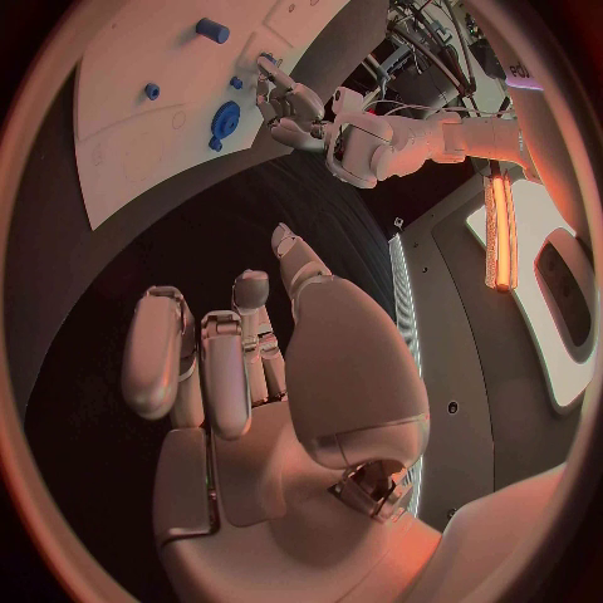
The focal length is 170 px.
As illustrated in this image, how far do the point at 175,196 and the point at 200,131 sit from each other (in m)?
0.121

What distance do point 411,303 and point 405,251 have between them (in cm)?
89.2

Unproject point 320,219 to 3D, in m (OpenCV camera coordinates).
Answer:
(0.209, -0.567, 1.392)

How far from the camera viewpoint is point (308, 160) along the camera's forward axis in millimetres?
1715

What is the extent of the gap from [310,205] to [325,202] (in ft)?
1.012

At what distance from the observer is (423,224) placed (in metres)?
2.203

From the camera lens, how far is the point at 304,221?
1.213 m

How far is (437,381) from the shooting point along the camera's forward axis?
41.33 inches

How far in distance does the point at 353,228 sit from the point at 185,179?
1.860 metres

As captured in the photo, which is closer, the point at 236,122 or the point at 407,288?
the point at 236,122

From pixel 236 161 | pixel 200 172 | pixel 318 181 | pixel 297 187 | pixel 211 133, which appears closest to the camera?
pixel 211 133

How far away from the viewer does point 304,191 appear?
4.511ft

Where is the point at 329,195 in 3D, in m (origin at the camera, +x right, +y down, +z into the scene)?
(0.363, -0.933, 1.710)

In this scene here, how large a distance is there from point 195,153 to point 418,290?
216.7cm

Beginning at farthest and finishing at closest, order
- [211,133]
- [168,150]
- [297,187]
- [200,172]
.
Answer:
1. [297,187]
2. [200,172]
3. [211,133]
4. [168,150]

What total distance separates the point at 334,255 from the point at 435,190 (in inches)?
98.54

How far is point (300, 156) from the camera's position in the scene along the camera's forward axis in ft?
5.319

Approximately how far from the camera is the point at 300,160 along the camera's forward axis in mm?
1583

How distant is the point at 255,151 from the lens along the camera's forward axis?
1.383 ft

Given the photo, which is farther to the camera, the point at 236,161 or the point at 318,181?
the point at 318,181

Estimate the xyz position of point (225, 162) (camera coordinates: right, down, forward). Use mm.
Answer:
(-174, -270, 339)

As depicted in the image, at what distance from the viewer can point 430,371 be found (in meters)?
1.143

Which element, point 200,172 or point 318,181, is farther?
point 318,181
